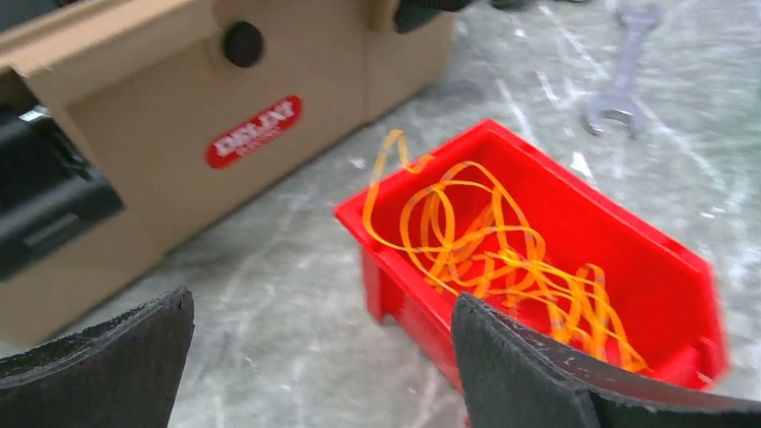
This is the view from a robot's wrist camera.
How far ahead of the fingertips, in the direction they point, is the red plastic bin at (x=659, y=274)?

1.9 in.

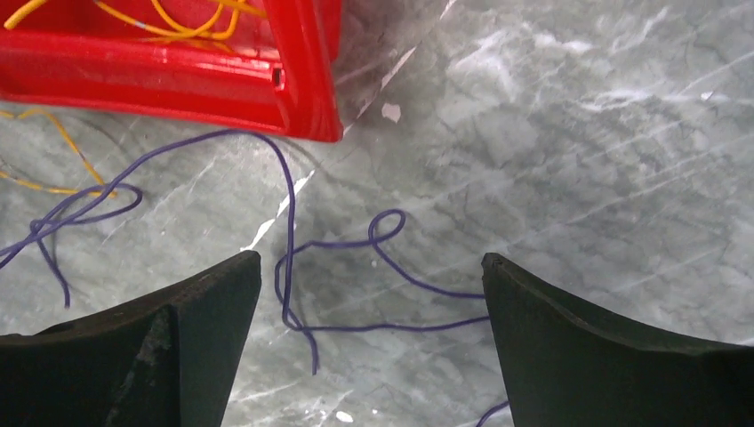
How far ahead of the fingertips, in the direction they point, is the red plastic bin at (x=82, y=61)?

0.6 in.

